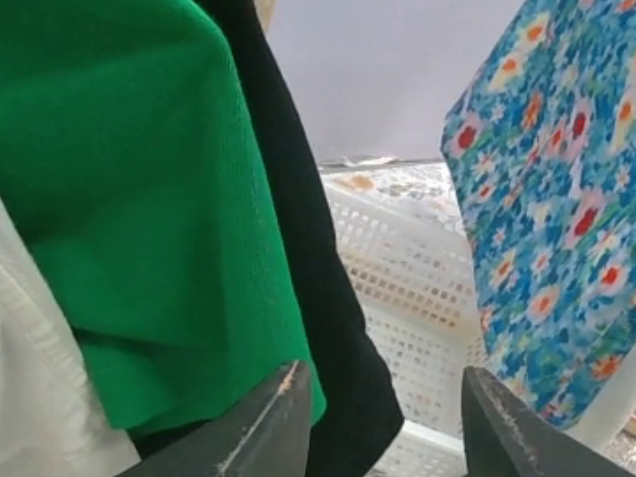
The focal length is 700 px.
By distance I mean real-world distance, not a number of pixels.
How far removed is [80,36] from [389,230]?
22.12 inches

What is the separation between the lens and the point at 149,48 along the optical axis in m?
0.17

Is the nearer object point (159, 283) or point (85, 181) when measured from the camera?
point (85, 181)

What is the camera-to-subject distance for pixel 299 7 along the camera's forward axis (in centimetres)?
76.8

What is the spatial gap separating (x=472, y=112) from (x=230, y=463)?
2.276 ft

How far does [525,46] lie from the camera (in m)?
0.68

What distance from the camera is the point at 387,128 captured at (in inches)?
38.33

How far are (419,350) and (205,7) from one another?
56.0cm

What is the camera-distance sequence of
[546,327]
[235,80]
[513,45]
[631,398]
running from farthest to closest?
[513,45]
[631,398]
[546,327]
[235,80]

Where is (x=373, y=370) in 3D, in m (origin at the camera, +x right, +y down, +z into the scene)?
(0.022, 0.051, 0.263)

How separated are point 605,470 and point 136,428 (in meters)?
0.21

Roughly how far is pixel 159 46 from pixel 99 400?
120mm

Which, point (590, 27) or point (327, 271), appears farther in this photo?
point (590, 27)

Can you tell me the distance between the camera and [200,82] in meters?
0.18

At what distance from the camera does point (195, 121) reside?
18.3 centimetres

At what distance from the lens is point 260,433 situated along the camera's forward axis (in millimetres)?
100

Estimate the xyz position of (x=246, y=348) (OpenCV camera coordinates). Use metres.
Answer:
(-0.022, 0.034, 0.216)

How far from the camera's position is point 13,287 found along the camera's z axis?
19.0 cm

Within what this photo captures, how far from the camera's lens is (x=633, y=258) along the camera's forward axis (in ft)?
1.37

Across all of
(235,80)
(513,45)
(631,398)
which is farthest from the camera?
(513,45)

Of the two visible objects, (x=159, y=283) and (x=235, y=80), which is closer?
(x=235, y=80)

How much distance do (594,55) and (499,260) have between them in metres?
0.18

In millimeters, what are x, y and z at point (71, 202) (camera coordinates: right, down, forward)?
(-64, -9, 190)
